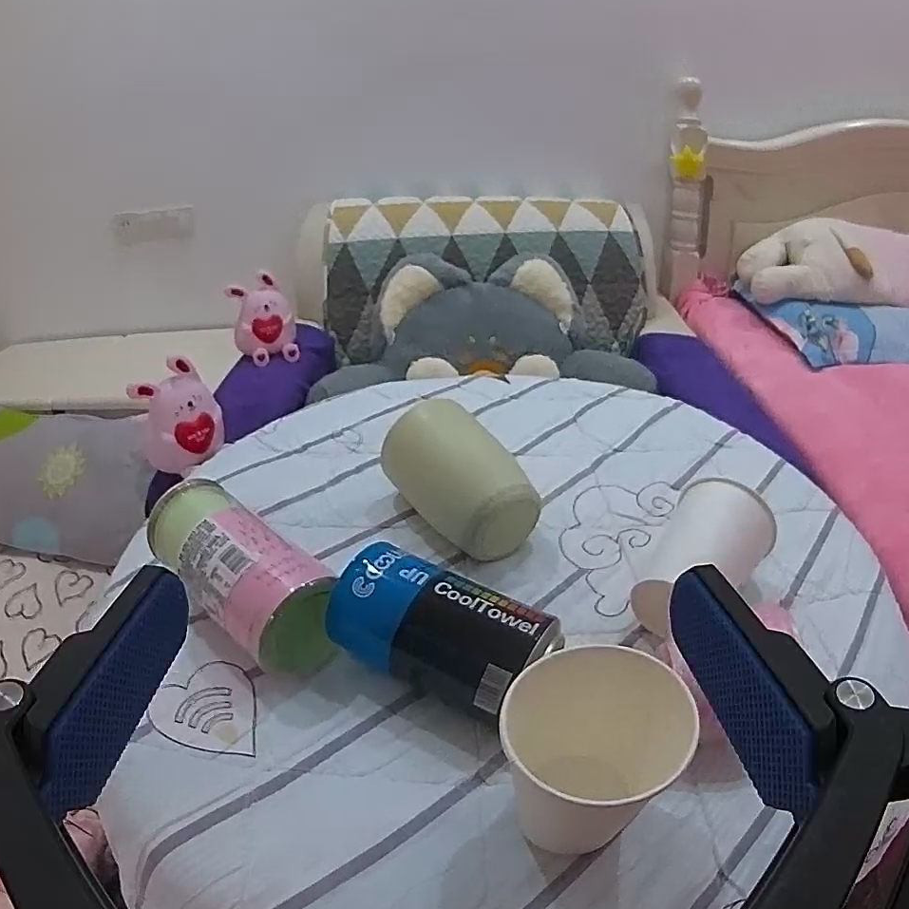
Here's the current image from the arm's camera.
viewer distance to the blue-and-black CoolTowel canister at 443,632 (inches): 10.2
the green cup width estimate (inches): 2.8
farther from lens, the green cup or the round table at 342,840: green cup
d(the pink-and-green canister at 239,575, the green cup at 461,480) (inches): 5.9
